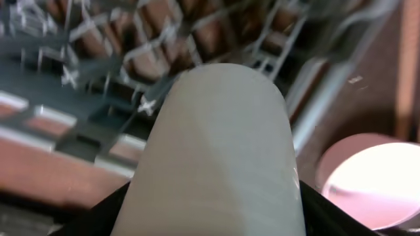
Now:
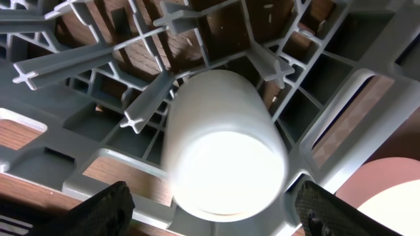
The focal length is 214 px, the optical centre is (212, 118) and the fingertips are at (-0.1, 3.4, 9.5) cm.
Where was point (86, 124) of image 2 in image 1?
[103, 121]
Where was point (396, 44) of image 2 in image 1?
[333, 37]
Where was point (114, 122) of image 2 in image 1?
[126, 118]
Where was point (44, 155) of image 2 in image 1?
[78, 139]
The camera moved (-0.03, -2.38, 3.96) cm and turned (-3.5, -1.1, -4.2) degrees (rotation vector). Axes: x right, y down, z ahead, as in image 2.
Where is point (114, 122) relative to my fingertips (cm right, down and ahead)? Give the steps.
Same point in image 1: (126, 118)
Lens distortion: small
Corrected for the turn = (126, 118) rotated by (3.5, 1.1, 4.2) degrees = (131, 99)
Parallax in y = 99 − 122 = -23 px
Pixels from centre = 99 − 118 = -19 px
Depth = (focal length × move down − pixels from centre × move ahead) ÷ parallax = (214 × (-2.38) − (-19) × 3.96) ÷ (-23) = (-509.32 − (-75.24)) ÷ (-23) = -434.08 ÷ (-23) = 18.9 cm
Right of the camera = (x − centre x) × depth ÷ focal length = (114 − 212) × 18.9 ÷ 214 = -8.7 cm
Down from the camera = (y − centre y) × depth ÷ focal length = (122 − 118) × 18.9 ÷ 214 = 0.4 cm
Offset = (right, down, depth) − fingertips = (-8.7, 0.4, 18.9) − (-0.1, 3.4, 9.5) = (-8.6, -3.0, 9.4) cm
Between the fingers? no
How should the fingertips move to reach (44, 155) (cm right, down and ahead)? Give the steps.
Same point in image 1: (78, 139)
Lens distortion: small
Corrected for the turn = (78, 139) rotated by (3.5, 1.1, 4.2) degrees = (83, 116)
Parallax in x = 83 − 44 = 39 px
Pixels from centre = 83 − 212 = -129 px
Depth = (focal length × move right − pixels from centre × move ahead) ÷ parallax = (214 × (-0.03) − (-129) × 3.96) ÷ 39 = (-6.42 − (-510.84)) ÷ 39 = 504.42 ÷ 39 = 12.9 cm
Right of the camera = (x − centre x) × depth ÷ focal length = (44 − 212) × 12.9 ÷ 214 = -10.1 cm
Down from the camera = (y − centre y) × depth ÷ focal length = (155 − 118) × 12.9 ÷ 214 = 2.2 cm
Offset = (right, down, depth) − fingertips = (-10.1, 2.2, 12.9) − (-0.1, 3.4, 9.5) = (-10.0, -1.2, 3.4) cm
Between the fingers? no
